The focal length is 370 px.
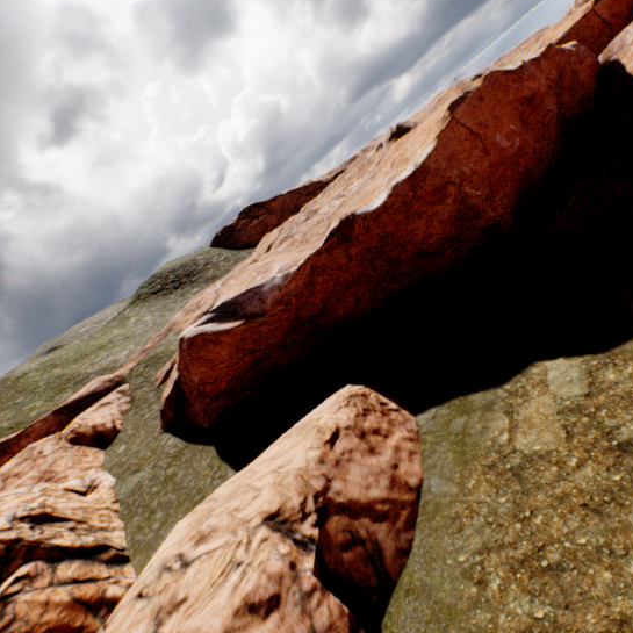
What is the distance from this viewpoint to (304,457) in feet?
42.6

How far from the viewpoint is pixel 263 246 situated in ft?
109

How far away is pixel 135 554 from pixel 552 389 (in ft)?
61.7

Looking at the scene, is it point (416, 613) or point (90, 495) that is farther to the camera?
point (90, 495)

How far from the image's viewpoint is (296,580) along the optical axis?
9.11 m

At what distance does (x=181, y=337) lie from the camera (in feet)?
68.2

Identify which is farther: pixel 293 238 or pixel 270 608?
pixel 293 238

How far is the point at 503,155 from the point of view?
2172 centimetres

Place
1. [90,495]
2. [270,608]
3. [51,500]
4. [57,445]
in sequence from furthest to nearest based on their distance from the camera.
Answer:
1. [57,445]
2. [90,495]
3. [51,500]
4. [270,608]

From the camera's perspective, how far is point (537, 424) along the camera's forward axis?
12.3 m

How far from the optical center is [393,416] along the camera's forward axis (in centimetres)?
1509

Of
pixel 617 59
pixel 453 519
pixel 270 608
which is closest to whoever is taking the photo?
pixel 270 608

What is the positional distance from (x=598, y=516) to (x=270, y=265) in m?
19.0

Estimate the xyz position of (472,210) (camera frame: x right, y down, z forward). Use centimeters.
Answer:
(908, -614, 2132)

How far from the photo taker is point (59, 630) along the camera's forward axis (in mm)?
13129

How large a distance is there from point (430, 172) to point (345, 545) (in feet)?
56.6

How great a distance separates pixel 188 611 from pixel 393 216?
18177mm

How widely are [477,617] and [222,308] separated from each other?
17.7 meters

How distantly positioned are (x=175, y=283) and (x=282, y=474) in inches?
2035

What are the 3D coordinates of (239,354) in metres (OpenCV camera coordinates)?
(-4.34, 2.19, 21.49)

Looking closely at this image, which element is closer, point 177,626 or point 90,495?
point 177,626

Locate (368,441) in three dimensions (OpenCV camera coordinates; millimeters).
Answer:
(1997, 4709, 13778)

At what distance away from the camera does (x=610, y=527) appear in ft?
29.4
